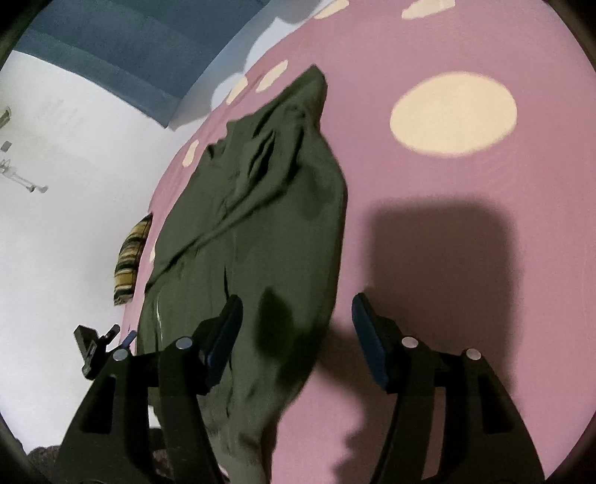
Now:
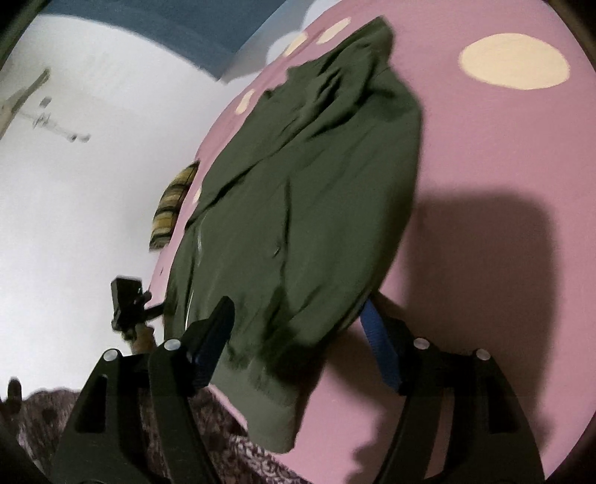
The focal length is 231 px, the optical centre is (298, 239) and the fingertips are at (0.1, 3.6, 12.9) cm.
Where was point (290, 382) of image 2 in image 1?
[253, 446]
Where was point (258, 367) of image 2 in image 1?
[225, 436]
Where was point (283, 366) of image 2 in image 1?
[246, 433]
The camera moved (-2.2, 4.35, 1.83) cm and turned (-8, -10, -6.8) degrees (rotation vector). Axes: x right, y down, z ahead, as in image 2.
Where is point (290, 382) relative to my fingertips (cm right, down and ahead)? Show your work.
Same point in image 1: (253, 446)
Lens distortion: too large to triangulate
Depth ~ 12.5 cm
Right of the camera ~ -0.5 cm
Down from the camera ~ 9.0 cm
From the fingertips = (right, down, depth) - fingertips = (-0.5, 9.0, 12.5) - (0.1, 3.6, 12.9) = (-0.6, 5.4, -0.4) cm
Between the fingers? no
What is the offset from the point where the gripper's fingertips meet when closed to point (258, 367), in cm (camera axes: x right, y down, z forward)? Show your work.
Same point in image 1: (225, 436)
Lens distortion: too large to triangulate
Depth ~ 14.0 cm
Right of the camera ~ -2.8 cm
Down from the camera ~ 8.8 cm
From the fingertips = (right, down, depth) - fingertips = (-2.8, 8.8, 14.0) - (0.1, 3.6, 12.9) = (-2.9, 5.2, 1.1) cm
Between the fingers? no
